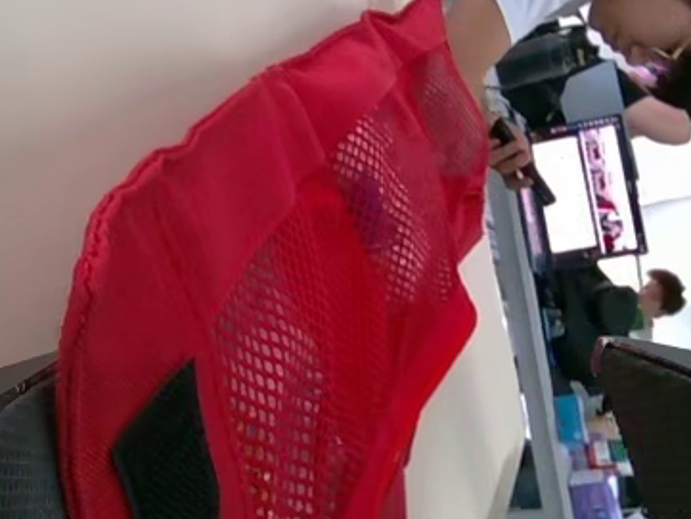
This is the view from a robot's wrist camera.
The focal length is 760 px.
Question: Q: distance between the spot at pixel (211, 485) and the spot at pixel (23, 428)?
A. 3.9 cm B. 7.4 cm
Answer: A.

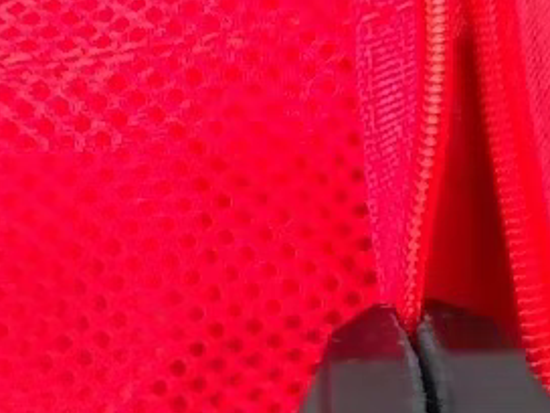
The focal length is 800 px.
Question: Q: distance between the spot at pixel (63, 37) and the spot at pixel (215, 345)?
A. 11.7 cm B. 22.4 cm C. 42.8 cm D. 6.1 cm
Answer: D.

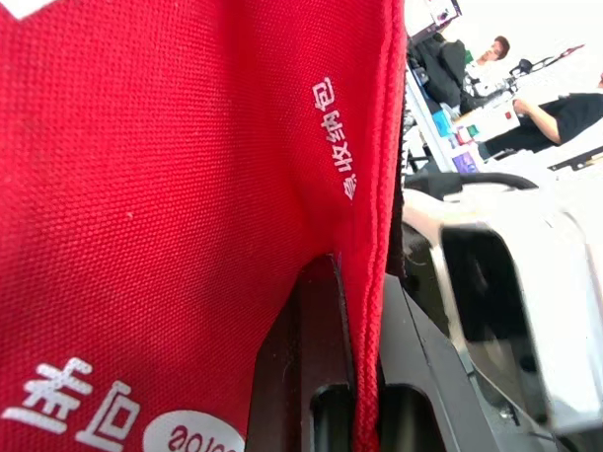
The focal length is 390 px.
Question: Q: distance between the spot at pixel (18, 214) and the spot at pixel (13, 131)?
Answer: 1.3 cm

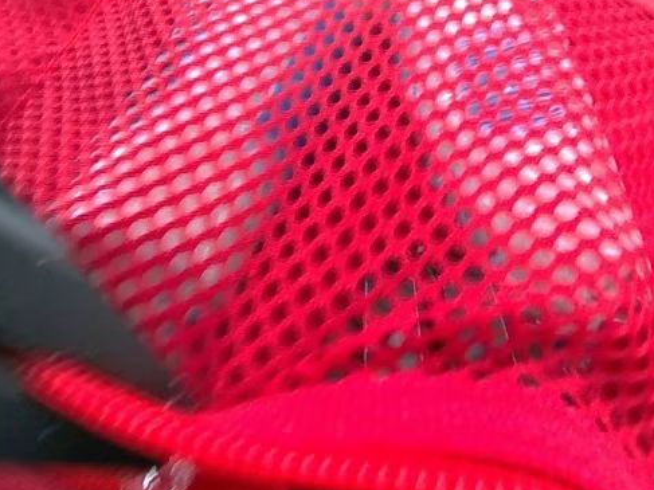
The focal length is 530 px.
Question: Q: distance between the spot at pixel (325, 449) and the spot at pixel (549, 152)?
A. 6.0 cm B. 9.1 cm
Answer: A.

